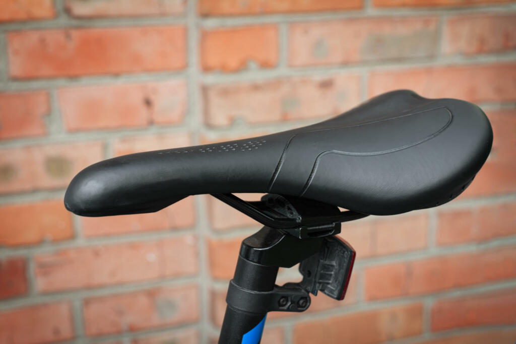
Query: How long is the weathered brick near 95,51 in actual size?
Result: About 10 inches
Query: Looking at this photo, what's the depth of the weathered brick near 95,51?
Result: About 42 inches
